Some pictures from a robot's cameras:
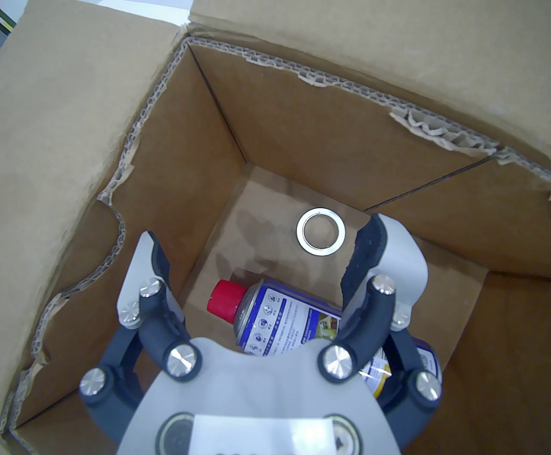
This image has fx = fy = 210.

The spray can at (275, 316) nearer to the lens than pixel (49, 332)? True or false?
false

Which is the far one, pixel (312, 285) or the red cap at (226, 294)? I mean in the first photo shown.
pixel (312, 285)

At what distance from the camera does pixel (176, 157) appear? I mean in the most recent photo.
4.8 in

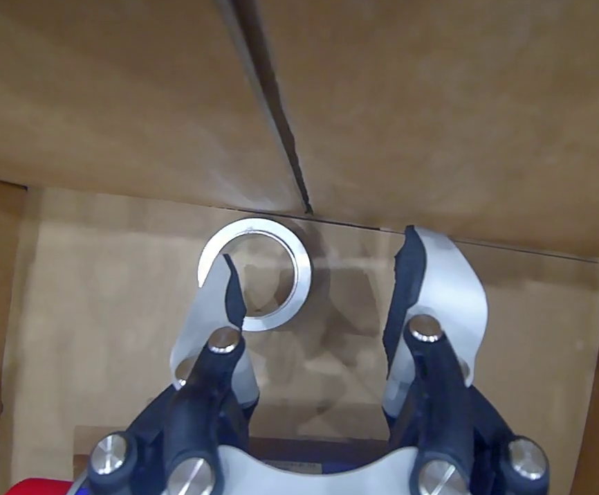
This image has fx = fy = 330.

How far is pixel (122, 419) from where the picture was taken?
6.3 in

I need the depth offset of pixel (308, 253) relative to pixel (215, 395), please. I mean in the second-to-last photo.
6.8 in

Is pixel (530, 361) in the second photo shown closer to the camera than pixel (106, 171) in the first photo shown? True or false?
false

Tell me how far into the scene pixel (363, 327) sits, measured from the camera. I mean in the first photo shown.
2.6 in

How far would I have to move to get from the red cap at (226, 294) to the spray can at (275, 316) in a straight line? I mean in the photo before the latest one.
2.0 in

